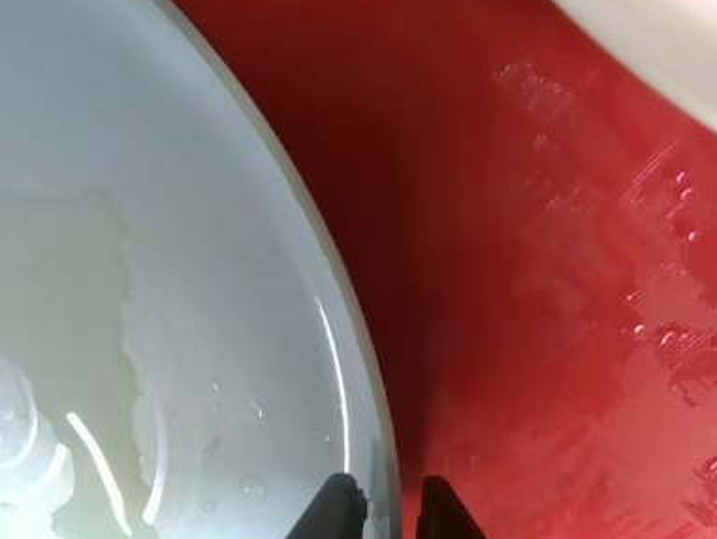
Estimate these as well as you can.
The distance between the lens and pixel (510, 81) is 3.3 inches.
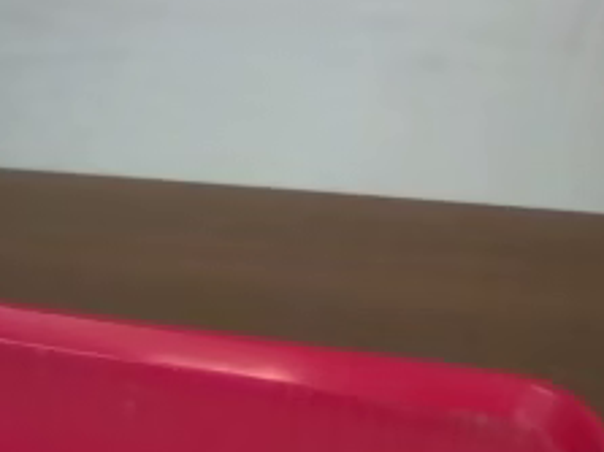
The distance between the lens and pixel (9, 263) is 22.0 inches.
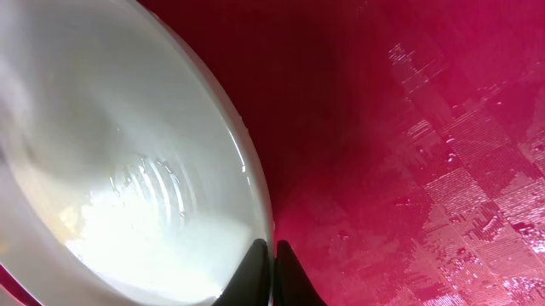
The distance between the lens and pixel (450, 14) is 2.6 inches.
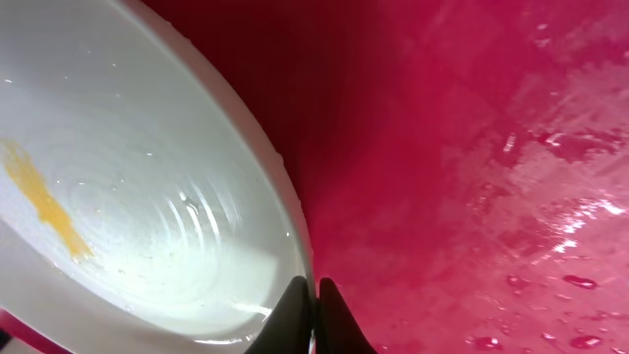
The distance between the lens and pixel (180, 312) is 5.4 inches.
